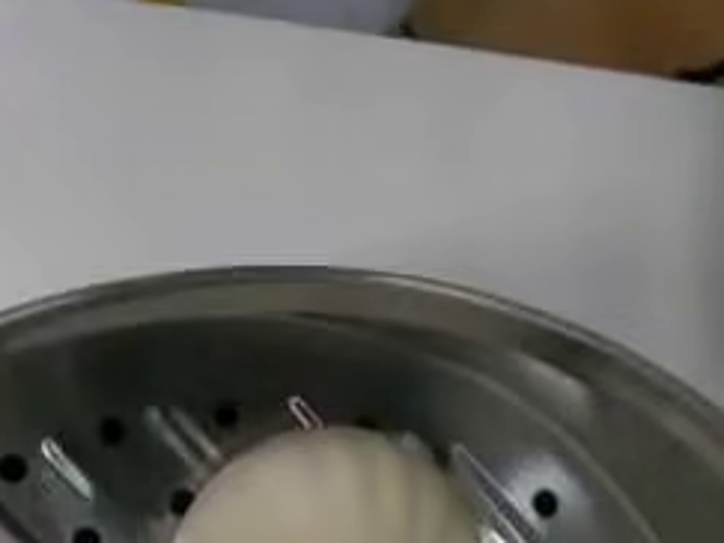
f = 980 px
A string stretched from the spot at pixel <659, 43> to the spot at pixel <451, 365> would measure 121 centimeters.
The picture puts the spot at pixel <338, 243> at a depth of 41 centimeters.
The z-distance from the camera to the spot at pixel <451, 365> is 25 centimeters.
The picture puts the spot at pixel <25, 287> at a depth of 37 centimeters.
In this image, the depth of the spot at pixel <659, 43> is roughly 136 centimeters.
